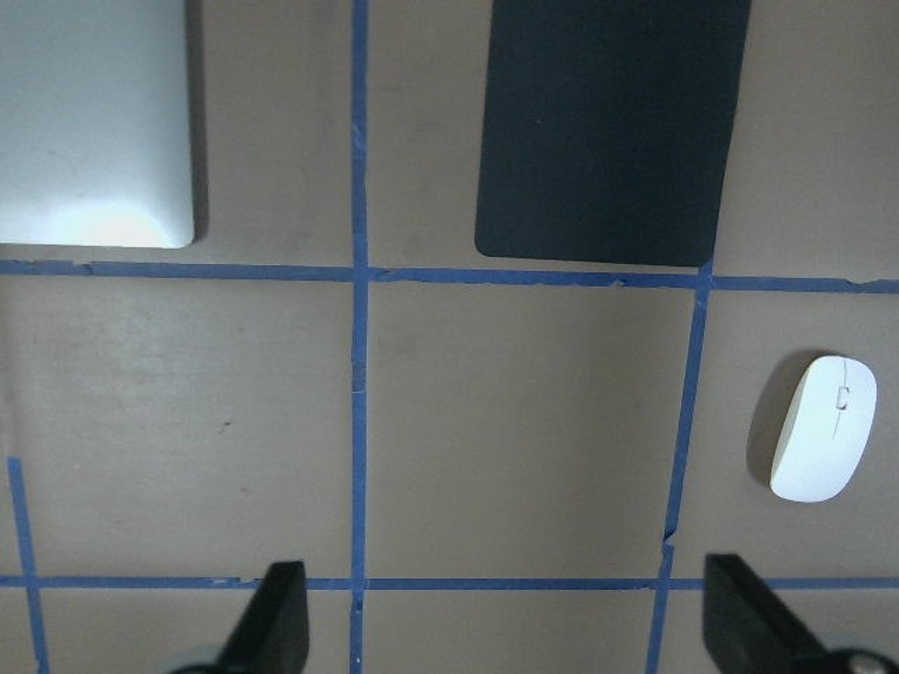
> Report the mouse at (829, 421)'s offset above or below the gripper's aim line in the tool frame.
down by 3.2 centimeters
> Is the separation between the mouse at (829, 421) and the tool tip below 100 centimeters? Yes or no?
yes
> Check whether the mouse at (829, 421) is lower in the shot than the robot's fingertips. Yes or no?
no
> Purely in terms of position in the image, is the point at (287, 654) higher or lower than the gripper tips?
lower
